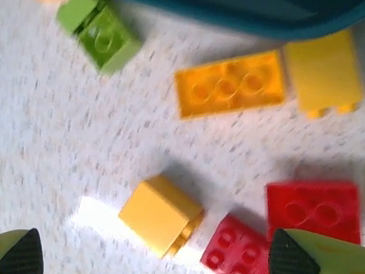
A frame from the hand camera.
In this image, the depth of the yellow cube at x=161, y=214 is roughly 22.7 centimeters.
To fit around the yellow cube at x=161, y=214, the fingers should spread 4.5 centimeters.
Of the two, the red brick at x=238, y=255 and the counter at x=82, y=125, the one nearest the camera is the red brick.
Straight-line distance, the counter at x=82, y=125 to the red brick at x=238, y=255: 14.5 centimeters.
